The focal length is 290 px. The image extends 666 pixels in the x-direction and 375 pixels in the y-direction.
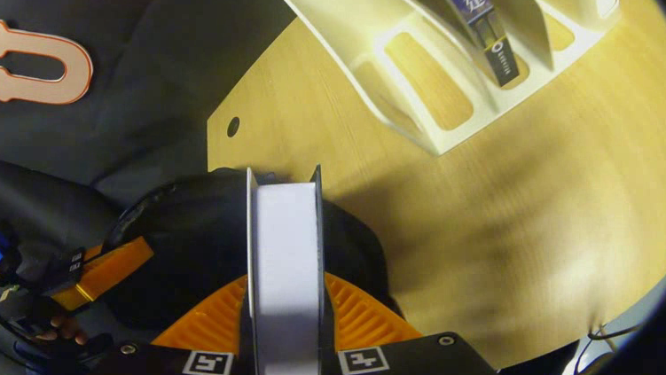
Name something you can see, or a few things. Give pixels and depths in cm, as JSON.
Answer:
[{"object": "schoolbag", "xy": [203, 233], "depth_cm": 29.7}, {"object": "white-edged paperback book", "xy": [285, 295], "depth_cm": 12.2}]

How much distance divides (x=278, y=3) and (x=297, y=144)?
0.352 m

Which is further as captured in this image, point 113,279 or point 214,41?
point 214,41

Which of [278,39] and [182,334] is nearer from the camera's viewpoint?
[182,334]

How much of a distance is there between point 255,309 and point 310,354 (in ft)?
0.118

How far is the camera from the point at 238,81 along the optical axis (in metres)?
0.688

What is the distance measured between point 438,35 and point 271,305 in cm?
37.8

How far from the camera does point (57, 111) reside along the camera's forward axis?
0.469 m

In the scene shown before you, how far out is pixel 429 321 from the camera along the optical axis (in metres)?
0.288

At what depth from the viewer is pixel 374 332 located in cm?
9.4

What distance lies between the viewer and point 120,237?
24.3cm

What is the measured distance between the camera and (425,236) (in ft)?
1.029

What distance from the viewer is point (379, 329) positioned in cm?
9.6

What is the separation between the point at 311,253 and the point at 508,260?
0.744 feet

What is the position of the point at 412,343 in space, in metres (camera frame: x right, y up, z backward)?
(0.029, -0.058, -0.078)

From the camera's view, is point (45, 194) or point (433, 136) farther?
point (45, 194)

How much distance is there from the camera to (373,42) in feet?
1.176

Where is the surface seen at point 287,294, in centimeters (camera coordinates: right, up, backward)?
(-1.9, -5.7, -12.3)
